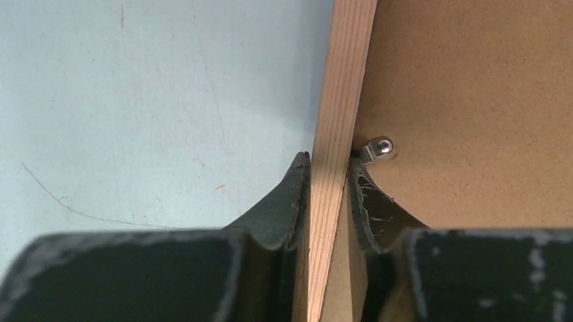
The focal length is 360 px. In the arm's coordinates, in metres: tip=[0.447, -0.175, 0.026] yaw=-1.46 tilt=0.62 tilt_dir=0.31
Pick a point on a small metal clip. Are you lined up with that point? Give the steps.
Small metal clip: pixel (377, 150)
Where the gripper would land if lowered vertically: (339, 155)
Error right in the picture ≈ 0.017 m
Error up in the picture ≈ 0.005 m
Picture right, in the arm's axes = (cos(yaw), sin(yaw)) = (cos(-1.46), sin(-1.46)) = (0.111, -0.994)
Picture up, in the arm's axes = (-sin(yaw), cos(yaw)) = (0.994, 0.111)
Move = error right × picture right + error up × picture up = 0.017 × (0.111, -0.994) + 0.005 × (0.994, 0.111) = (0.007, -0.016) m
Target = tip + move = (0.447, -0.175) + (0.007, -0.016) = (0.454, -0.191) m
Length of the move = √(0.007² + (-0.016)²) = 0.017 m
Lined up (within 0.02 m)? 0.017 < 0.02, so yes
